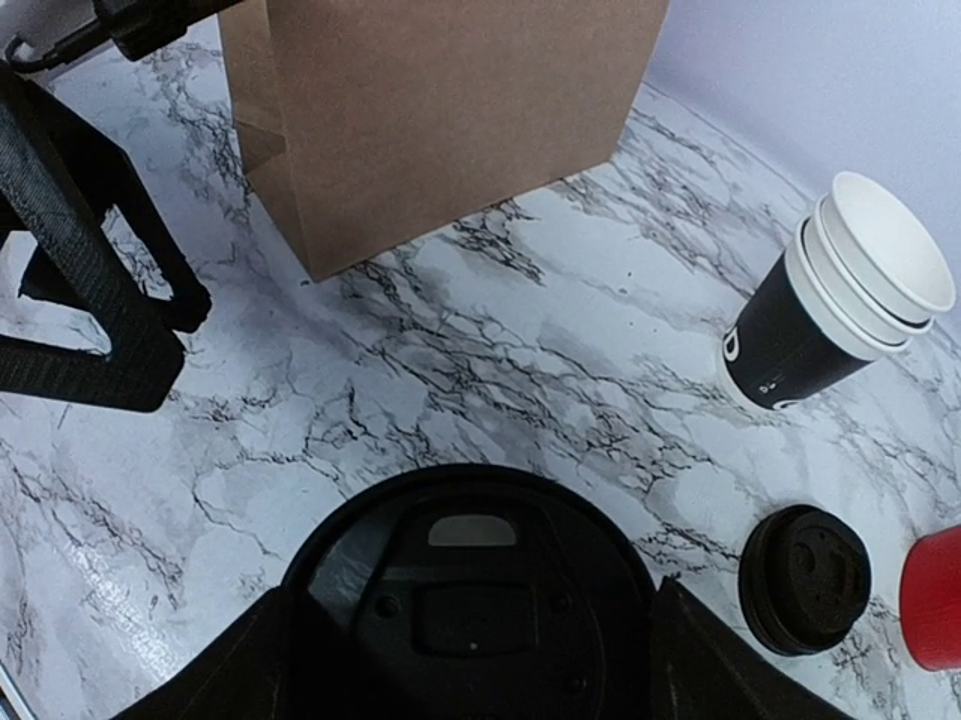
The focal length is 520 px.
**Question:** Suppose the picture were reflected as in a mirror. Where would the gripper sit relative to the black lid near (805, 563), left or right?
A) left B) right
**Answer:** B

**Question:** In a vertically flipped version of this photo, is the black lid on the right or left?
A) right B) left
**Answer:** A

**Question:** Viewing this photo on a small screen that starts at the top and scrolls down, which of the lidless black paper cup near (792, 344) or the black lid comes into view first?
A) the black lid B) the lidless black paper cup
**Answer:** B

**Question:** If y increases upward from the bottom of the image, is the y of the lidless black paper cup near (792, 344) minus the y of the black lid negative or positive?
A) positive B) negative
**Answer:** A

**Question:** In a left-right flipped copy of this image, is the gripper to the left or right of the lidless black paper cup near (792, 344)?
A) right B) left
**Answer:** A

